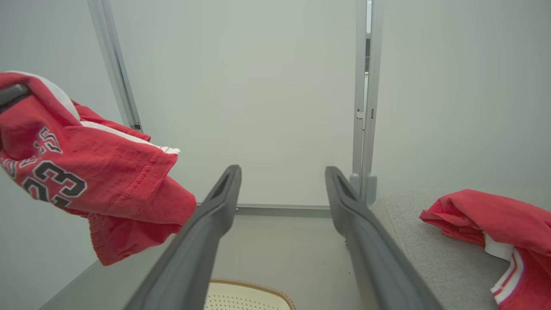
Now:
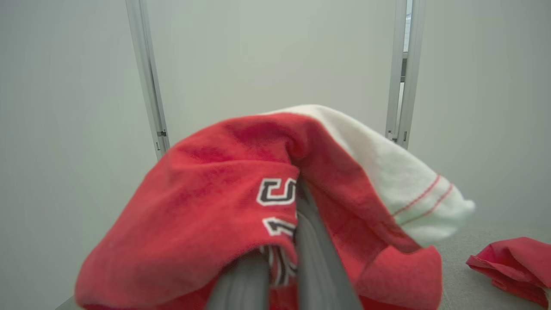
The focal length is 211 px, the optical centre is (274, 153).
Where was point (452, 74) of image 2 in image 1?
[411, 52]
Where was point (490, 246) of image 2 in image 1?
[439, 200]
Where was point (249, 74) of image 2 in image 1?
[219, 62]
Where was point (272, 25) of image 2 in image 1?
[239, 11]
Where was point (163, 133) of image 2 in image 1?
[137, 126]
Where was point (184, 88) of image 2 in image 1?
[156, 80]
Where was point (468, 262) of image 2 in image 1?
[421, 217]
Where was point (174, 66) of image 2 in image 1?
[143, 58]
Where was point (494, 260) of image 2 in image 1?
[441, 212]
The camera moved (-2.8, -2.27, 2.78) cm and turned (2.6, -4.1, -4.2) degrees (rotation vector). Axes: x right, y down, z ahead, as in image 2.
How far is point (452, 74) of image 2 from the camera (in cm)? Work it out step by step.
Match in image 1: (411, 52)
Lens distortion: too large to triangulate
Estimated depth ~ 64.2 cm
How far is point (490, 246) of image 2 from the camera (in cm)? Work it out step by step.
Match in image 1: (439, 200)
Lens distortion: too large to triangulate
Estimated depth ~ 30.2 cm
